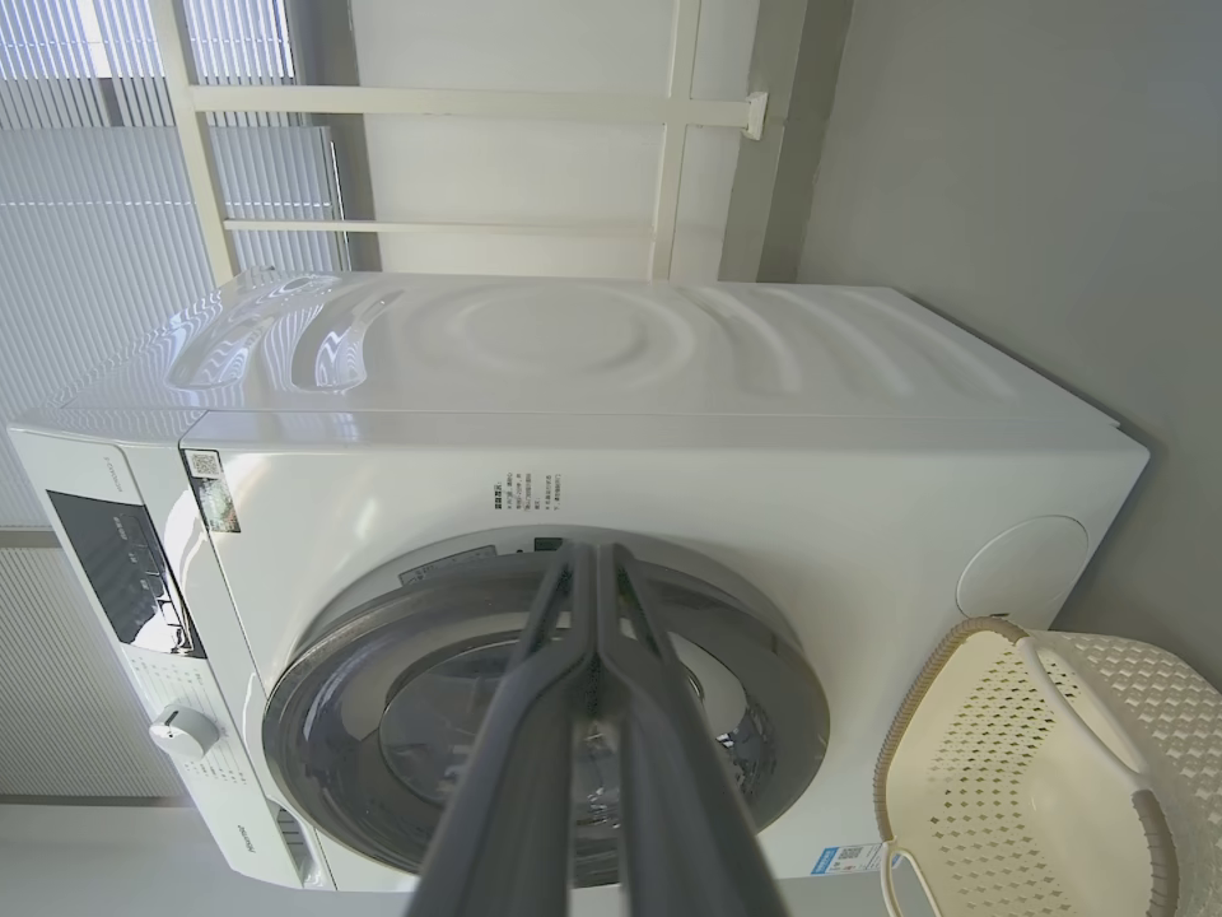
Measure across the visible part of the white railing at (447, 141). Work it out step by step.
Real span: about 79.1 cm
Edges: (180, 141), (685, 141)
Span in pixels = 685 - 180 = 505 px
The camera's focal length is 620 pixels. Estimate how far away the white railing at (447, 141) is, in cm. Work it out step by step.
Depth = focal length * real span / span in pixels = 620 * 79.1 / 505 = 97.1 cm
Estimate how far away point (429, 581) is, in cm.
40.1
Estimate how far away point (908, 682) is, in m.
0.52
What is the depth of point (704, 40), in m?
1.01
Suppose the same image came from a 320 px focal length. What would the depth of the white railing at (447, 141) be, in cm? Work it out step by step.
Depth = focal length * real span / span in pixels = 320 * 79.1 / 505 = 50.1 cm
